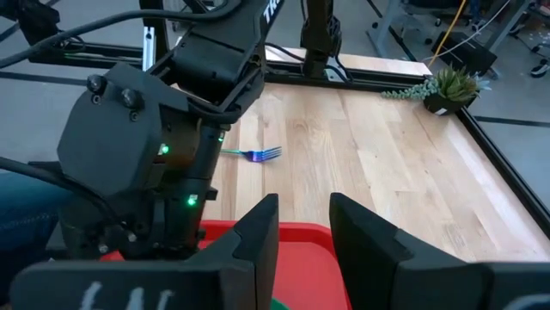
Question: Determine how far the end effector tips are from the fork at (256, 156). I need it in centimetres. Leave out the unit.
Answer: 39.5

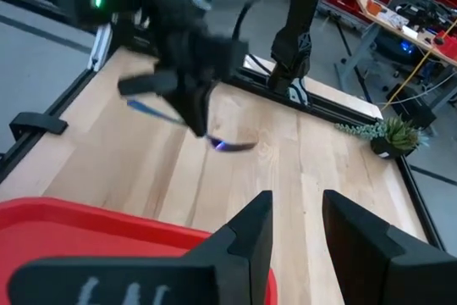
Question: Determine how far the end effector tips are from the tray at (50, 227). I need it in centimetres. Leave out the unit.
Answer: 34.2

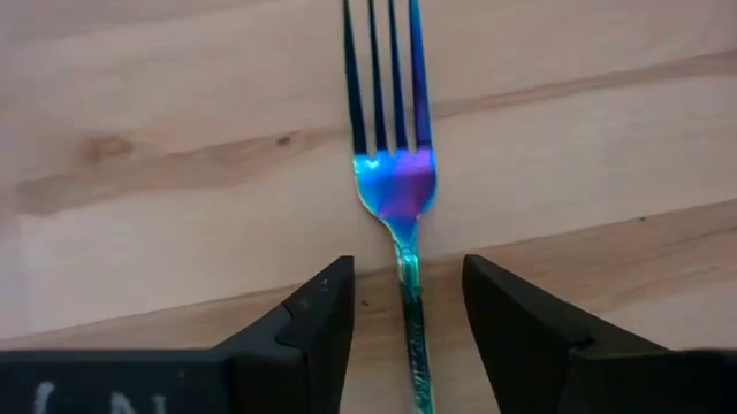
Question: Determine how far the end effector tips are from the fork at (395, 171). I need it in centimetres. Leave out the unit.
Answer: 3.2

